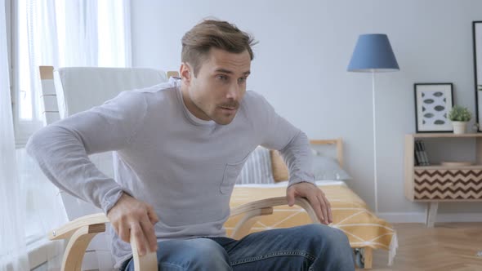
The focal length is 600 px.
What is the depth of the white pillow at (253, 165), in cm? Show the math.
Opposite edges: (236, 181), (274, 181)
Actual size ≈ 28.9 cm
Size in pixels = 274 - 236 = 38 px
Depth = focal length * actual size / size in pixels = 600 * 28.9 / 38 = 456.3 cm
